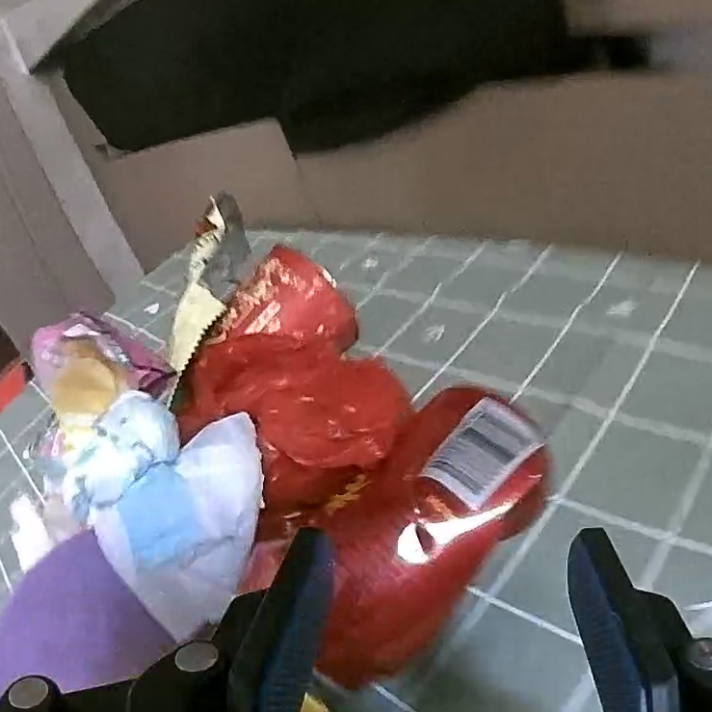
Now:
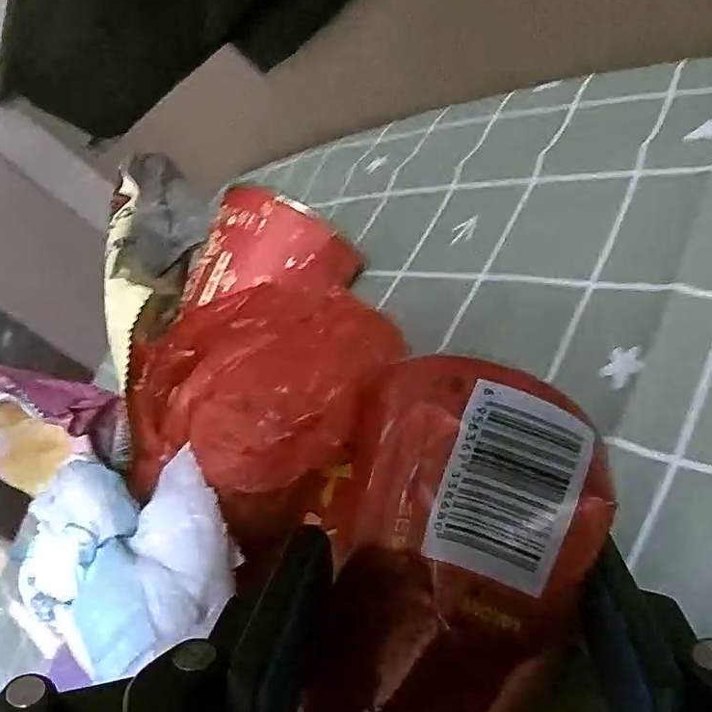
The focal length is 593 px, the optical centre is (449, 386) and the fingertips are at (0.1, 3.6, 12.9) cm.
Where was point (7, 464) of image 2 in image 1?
[57, 385]
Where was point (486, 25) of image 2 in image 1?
[487, 187]
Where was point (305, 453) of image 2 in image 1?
[353, 452]
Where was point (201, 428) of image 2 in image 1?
[269, 408]
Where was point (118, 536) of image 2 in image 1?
[166, 462]
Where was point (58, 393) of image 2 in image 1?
[134, 348]
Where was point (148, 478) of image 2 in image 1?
[190, 429]
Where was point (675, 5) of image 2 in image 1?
[629, 214]
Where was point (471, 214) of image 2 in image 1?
[441, 323]
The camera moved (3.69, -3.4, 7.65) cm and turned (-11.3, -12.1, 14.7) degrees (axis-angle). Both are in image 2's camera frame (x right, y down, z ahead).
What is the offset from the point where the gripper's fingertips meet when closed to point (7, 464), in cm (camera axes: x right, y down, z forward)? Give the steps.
In image 1: (57, 385)
Lens distortion: too large to triangulate
Depth by eye ≈ 16.6 cm
Right of the camera ≈ -15.7 cm
Down from the camera ≈ 2.8 cm
Offset = (right, down, depth) - fingertips = (-15.7, 2.8, 16.6) - (0.1, 3.6, 12.9) = (-15.8, -0.8, 3.7) cm
Would closing now pinch that exact spot? no
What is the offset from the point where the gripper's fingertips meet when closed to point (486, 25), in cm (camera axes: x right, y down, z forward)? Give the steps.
In image 1: (487, 187)
Lens distortion: too large to triangulate
Depth by eye ≈ 24.3 cm
Right of the camera ≈ 1.7 cm
Down from the camera ≈ -17.1 cm
Offset = (right, down, depth) - fingertips = (1.7, -17.1, 24.3) - (0.1, 3.6, 12.9) = (1.6, -20.7, 11.4) cm
Would closing now pinch that exact spot? no
